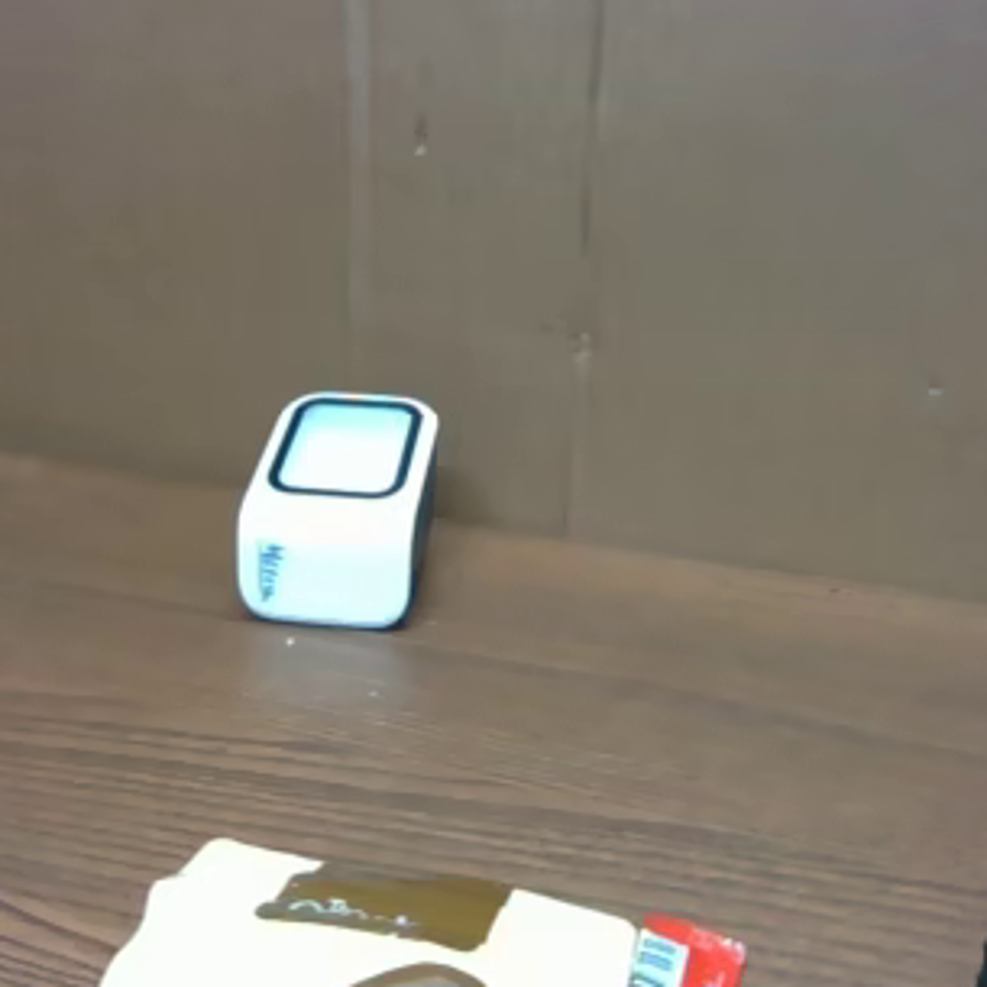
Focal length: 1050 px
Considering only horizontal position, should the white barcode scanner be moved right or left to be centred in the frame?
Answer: Right
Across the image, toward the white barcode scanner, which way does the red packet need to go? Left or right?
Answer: Left
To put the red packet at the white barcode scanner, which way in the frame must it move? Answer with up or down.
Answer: Up
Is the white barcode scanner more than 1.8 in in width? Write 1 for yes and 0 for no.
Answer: 1
